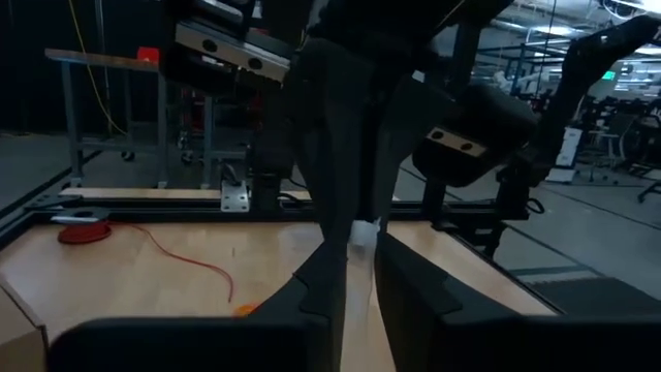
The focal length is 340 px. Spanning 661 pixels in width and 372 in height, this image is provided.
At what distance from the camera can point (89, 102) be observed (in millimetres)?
3274

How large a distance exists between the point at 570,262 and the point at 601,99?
358.0 centimetres

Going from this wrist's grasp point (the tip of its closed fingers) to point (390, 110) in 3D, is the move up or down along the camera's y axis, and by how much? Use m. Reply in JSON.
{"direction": "up", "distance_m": 0.053}

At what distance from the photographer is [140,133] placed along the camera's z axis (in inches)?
127.89

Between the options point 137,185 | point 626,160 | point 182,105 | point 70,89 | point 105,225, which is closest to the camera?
point 105,225

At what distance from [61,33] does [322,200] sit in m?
4.790

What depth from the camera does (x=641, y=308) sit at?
1.803m

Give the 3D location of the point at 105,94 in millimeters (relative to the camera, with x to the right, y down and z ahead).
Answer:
(-2237, -931, 3266)

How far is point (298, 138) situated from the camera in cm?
15.4

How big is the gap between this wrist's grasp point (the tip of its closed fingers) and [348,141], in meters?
0.045

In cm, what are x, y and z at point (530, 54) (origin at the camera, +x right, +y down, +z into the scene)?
(280.2, -190.7, 469.1)

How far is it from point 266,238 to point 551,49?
548.5 cm

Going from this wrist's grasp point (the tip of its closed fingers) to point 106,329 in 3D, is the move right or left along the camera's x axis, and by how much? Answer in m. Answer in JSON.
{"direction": "left", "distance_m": 0.034}

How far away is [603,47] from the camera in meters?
0.638

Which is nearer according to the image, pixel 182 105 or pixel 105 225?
pixel 105 225

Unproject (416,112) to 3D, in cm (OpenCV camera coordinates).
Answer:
(3.8, -3.5, 15.0)

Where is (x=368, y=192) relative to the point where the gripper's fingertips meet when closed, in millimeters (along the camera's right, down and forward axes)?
(4, -18, 20)

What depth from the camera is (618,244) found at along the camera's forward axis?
280.1 centimetres

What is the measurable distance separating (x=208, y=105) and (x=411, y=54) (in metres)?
2.521

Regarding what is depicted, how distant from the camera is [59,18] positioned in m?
3.529

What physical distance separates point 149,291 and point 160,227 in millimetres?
182

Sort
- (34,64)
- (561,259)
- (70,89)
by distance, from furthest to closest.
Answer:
1. (34,64)
2. (561,259)
3. (70,89)

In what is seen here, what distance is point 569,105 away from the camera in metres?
0.729

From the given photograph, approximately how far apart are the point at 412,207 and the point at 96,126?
3.697 m

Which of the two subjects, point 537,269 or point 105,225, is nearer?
point 105,225

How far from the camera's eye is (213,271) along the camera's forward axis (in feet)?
1.490

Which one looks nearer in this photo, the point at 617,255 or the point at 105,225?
the point at 105,225
